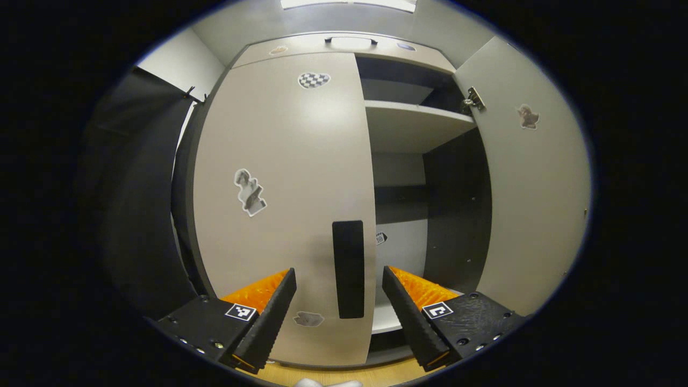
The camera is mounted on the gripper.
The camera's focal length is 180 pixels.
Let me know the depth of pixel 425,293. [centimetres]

approx. 9.2 centimeters

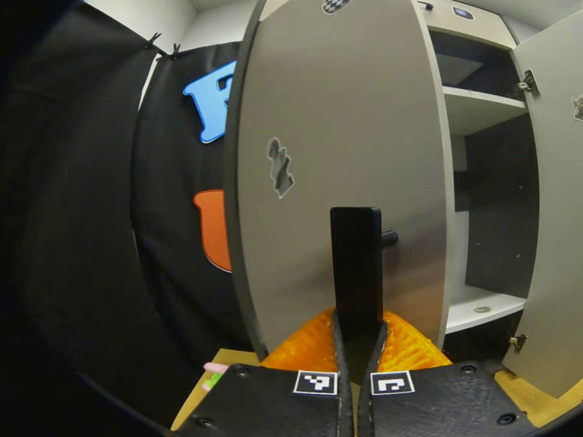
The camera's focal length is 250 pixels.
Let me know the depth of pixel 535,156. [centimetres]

approx. 24.0 centimeters

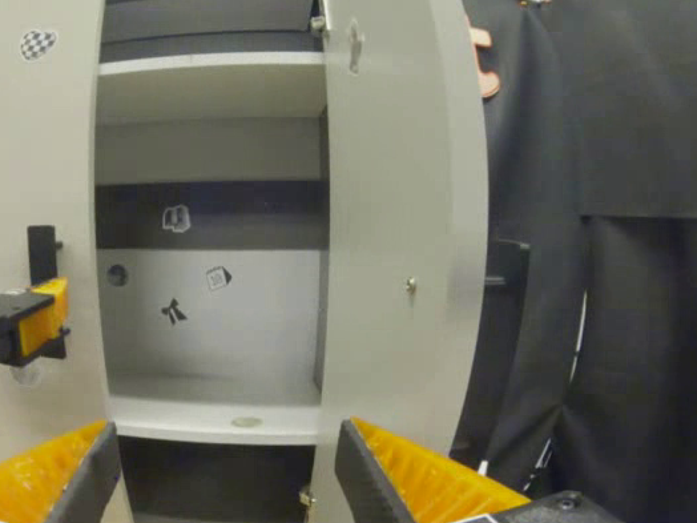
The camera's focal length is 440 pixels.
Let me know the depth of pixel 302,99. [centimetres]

approx. 52.2 centimeters

